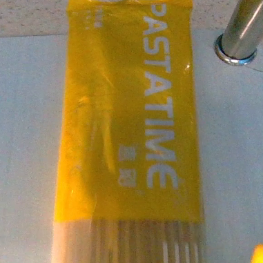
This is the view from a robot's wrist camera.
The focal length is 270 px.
* **claw alignment to the yellow pack at [128, 129]:** 0.003 metres to the right / 0.023 metres up
